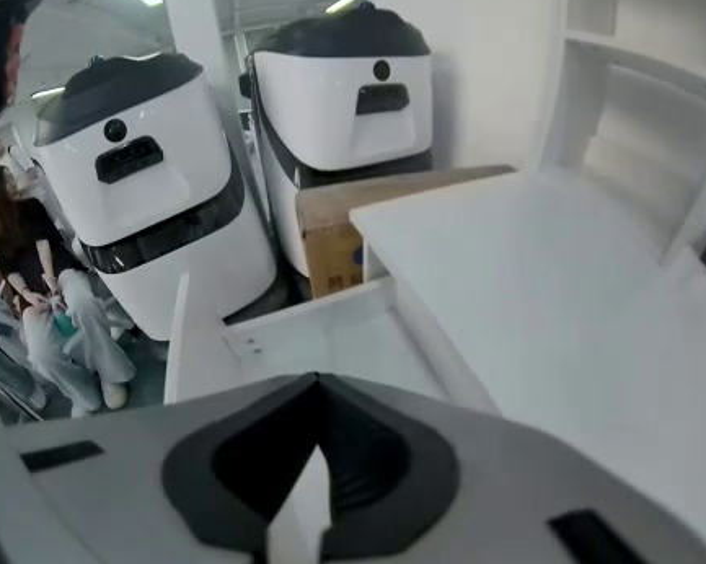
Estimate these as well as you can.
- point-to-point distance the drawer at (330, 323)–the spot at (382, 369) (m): 0.11
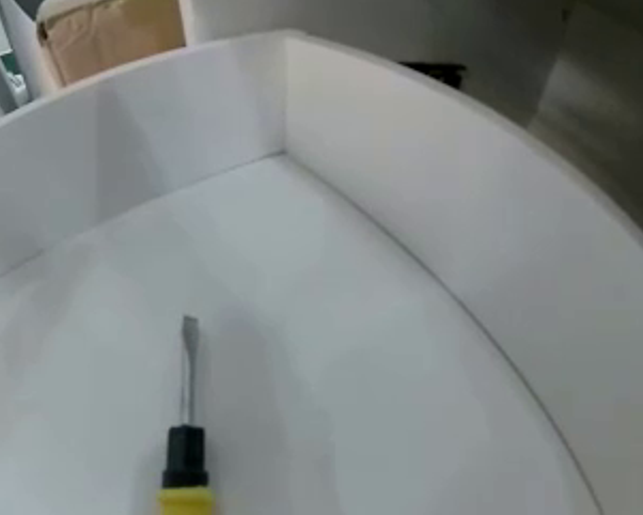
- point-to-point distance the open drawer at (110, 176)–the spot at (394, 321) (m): 0.17
